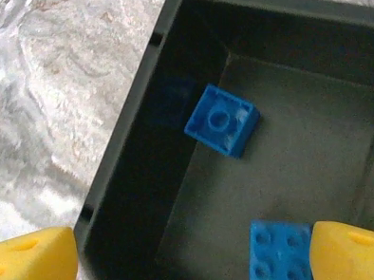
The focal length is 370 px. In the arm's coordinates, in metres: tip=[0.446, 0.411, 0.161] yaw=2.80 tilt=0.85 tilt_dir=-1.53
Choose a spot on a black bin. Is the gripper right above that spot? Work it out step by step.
Black bin: pixel (292, 19)
Going straight down, the gripper lands at: (280, 234)
Offset right in the picture ≈ 0.025 m
Offset up in the picture ≈ 0.090 m
Picture right, in the arm's axes = (cos(yaw), sin(yaw)) = (cos(2.80), sin(2.80)) = (-0.942, 0.335)
Picture up, in the arm's axes = (-sin(yaw), cos(yaw)) = (-0.335, -0.942)
Move = offset right × picture right + offset up × picture up = 0.025 × (-0.942, 0.335) + 0.090 × (-0.335, -0.942) = (-0.054, -0.076) m
Goal = tip + move = (0.446, 0.411) + (-0.054, -0.076) = (0.392, 0.335) m
Distance to move = √((-0.054)² + (-0.076)²) = 0.093 m
Lined up (within 0.02 m)? 0.093 ≥ 0.02, so no
